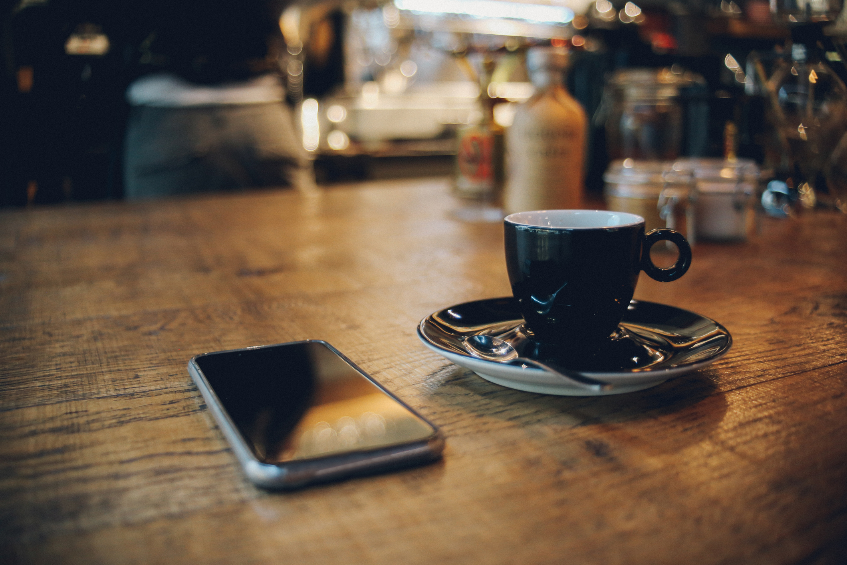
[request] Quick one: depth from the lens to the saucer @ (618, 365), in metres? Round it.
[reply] The depth is 0.39 m.
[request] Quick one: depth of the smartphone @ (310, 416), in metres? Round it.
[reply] The depth is 0.35 m.
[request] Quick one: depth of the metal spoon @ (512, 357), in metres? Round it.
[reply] The depth is 0.40 m.
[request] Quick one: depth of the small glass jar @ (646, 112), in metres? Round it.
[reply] The depth is 0.91 m.
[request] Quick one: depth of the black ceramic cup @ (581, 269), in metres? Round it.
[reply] The depth is 0.40 m.
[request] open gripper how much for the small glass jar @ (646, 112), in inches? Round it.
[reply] 3 in or so.
